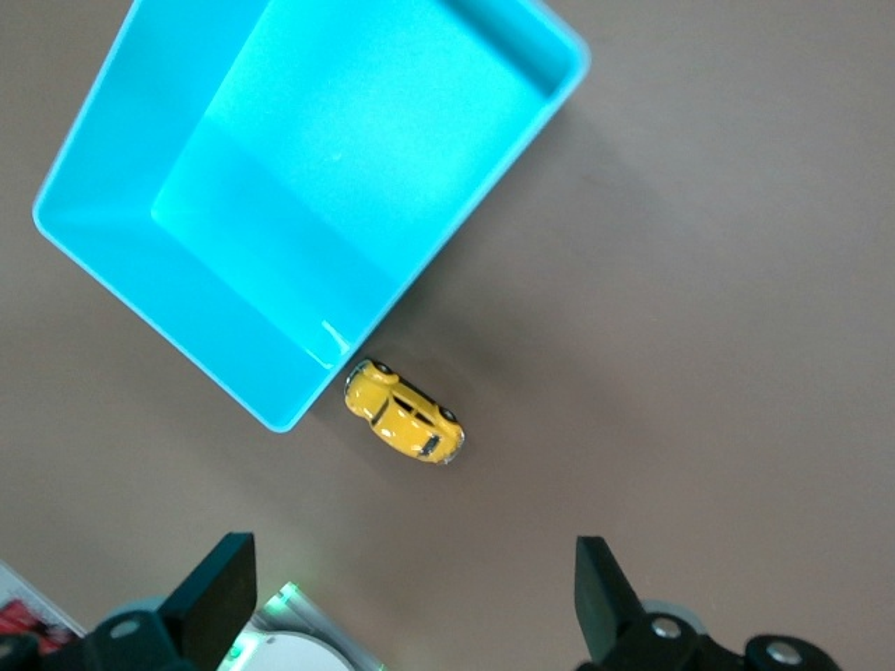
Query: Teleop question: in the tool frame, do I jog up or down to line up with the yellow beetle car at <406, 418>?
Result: down
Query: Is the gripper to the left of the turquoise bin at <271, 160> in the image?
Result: no
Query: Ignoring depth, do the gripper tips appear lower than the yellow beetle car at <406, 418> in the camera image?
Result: yes
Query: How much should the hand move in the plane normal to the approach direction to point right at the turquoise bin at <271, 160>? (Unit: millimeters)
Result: left: 136, up: 184
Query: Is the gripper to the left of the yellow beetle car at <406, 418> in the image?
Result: no
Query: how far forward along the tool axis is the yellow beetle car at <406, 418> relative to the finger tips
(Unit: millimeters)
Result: 275
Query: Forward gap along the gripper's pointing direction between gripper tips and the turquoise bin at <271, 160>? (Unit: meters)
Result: 0.289
